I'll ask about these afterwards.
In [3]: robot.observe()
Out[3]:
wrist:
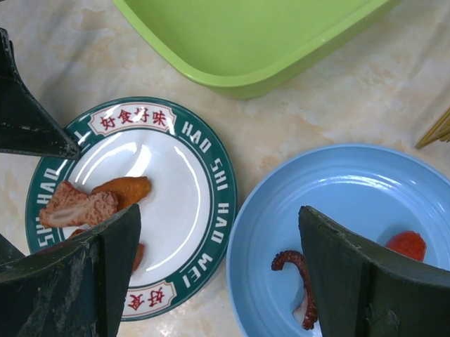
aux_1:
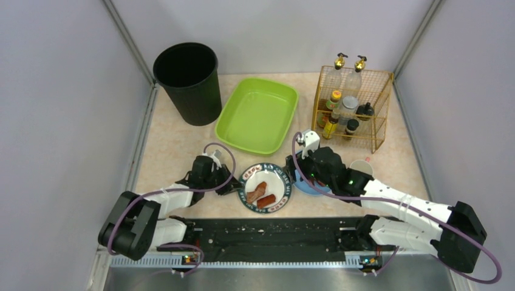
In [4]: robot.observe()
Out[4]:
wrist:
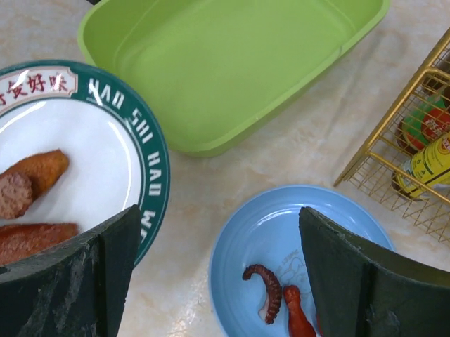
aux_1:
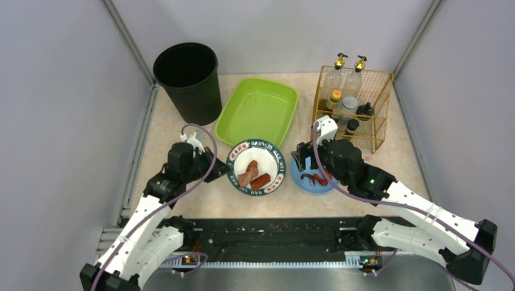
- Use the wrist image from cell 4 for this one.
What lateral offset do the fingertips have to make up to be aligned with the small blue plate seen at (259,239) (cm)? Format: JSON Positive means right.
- {"right_cm": 4.2}
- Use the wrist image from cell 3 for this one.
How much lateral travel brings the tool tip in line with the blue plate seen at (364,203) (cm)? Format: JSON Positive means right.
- {"right_cm": 12.2}
